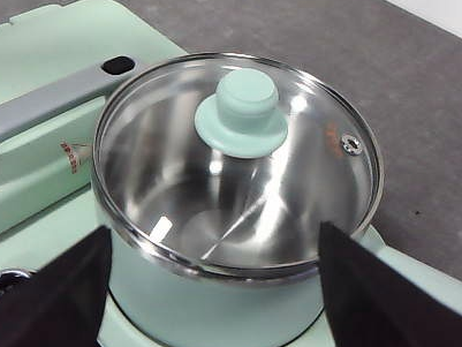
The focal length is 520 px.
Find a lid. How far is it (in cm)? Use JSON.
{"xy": [282, 142], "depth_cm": 27.0}
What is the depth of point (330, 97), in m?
0.317
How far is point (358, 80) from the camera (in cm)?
57.9
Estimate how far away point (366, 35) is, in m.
0.646
